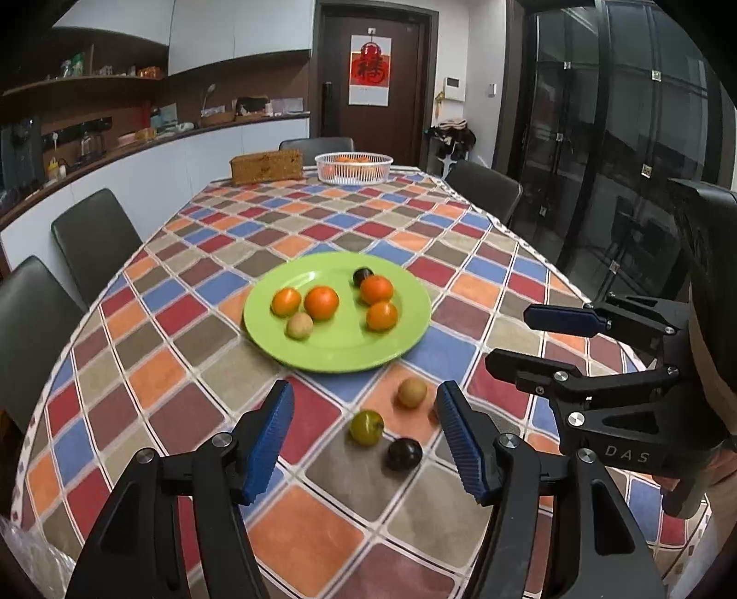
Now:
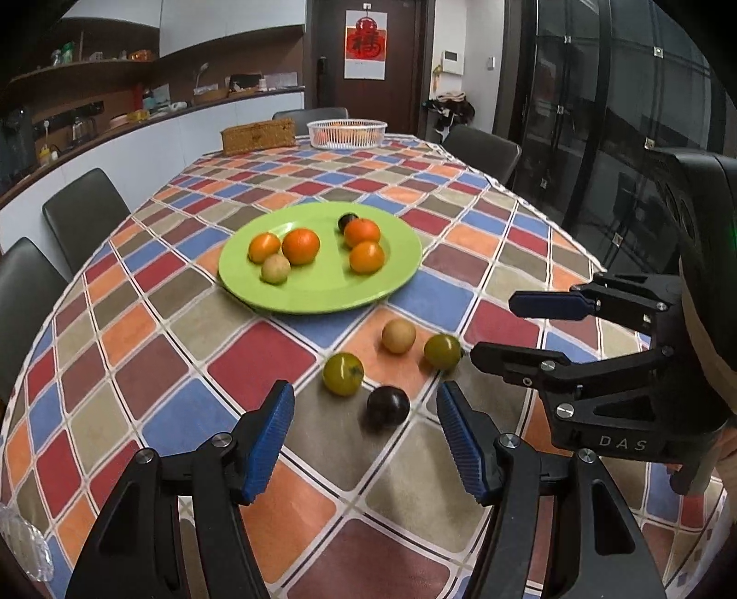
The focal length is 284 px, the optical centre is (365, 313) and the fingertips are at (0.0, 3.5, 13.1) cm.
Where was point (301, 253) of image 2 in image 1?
[323, 311]
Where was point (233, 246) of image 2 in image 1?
[256, 298]
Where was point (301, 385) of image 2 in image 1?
[330, 436]
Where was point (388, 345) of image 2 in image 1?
[404, 401]
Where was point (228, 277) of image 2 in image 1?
[253, 329]
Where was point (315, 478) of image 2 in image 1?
[344, 511]
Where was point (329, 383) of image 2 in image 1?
[355, 434]
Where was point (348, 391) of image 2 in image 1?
[371, 441]
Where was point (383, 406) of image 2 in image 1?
[401, 453]
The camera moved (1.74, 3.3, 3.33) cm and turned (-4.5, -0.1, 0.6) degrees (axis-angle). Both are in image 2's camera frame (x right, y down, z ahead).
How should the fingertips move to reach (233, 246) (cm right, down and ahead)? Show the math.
Same point in image 1: (256, 298)
Lens distortion: too large to triangulate
Estimated depth: about 29.3 cm
Right of the camera: about -15.1 cm
Down from the camera: about -7.6 cm
From the fingertips = (right, down, depth) - fingertips = (-15.1, -7.6, 29.3) - (0.0, 3.5, 13.1) = (-15.1, -11.1, 16.2) cm
If I closed now, would that point be between the fingertips? no
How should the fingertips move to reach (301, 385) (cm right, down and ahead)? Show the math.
Same point in image 1: (330, 436)
Lens distortion: small
With the camera's turn undone = (330, 436) rotated by (4.5, 0.1, -0.6) degrees = (333, 411)
Shift in x = 333 - 301 = 32 px
Pixels from centre = 333 - 365 = -32 px
Depth = (focal length * move right - pixels from centre * move ahead) / shift = (284 * 1.74 - (-32) * 3.33) / 32 = (494.16 - (-106.56)) / 32 = 600.72 / 32 = 18.8 cm
Right of the camera: about -4.4 cm
Down from the camera: about 5.0 cm
From the fingertips = (right, down, depth) - fingertips = (-4.4, 5.0, 18.8) - (0.0, 3.5, 13.1) = (-4.4, 1.5, 5.7) cm
If I closed now, would that point be between the fingertips? no
